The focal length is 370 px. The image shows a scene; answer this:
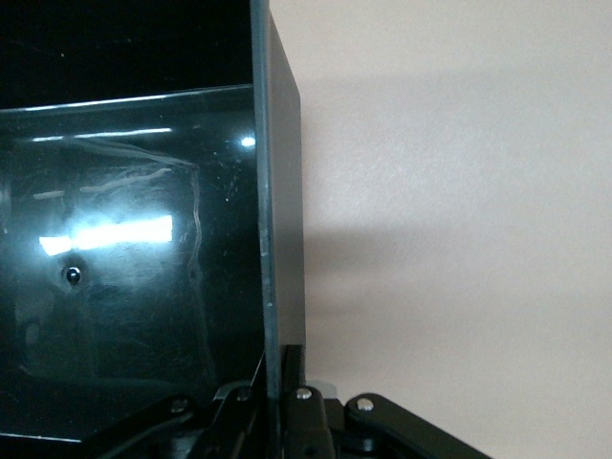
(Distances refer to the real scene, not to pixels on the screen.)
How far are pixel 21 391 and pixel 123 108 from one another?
205mm

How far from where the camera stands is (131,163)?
231 millimetres

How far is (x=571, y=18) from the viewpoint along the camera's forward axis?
0.771 feet

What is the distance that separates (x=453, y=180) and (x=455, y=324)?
98 millimetres

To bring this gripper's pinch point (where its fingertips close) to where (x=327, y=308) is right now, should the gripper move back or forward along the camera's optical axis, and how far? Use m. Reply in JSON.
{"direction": "forward", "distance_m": 0.096}

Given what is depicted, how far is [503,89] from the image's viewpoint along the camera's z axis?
0.24 m

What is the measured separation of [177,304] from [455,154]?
0.676 ft

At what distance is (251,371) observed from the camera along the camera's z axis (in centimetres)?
23.2

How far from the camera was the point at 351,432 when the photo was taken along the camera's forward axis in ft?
0.35

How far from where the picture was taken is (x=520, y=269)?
24.5 centimetres

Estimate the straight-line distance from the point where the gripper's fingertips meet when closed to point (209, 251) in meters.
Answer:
0.09

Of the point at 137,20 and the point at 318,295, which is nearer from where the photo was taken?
the point at 137,20

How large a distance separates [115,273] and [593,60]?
0.34 metres

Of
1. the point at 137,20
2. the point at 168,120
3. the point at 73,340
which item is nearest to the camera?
the point at 137,20

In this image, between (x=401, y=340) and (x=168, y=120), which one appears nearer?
(x=168, y=120)

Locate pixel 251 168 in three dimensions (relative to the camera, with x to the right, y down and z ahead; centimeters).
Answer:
(-3.4, -3.7, 22.1)

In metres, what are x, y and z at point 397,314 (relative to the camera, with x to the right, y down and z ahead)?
(0.061, 0.057, 0.255)

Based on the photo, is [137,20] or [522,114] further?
[522,114]

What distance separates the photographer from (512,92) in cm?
24.0

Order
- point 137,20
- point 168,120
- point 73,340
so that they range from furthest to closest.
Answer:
point 73,340
point 168,120
point 137,20

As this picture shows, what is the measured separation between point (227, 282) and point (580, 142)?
244 millimetres

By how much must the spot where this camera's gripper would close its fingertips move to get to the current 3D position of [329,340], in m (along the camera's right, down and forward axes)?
(0.026, 0.018, 0.097)

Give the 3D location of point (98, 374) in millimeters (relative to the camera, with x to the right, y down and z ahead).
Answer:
(-139, 95, 244)

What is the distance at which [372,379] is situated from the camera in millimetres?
259

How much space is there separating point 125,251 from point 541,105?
0.28 m

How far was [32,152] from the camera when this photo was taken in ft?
0.79

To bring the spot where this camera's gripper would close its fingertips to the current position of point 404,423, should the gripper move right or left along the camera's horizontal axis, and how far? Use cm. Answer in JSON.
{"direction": "right", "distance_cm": 3.7}
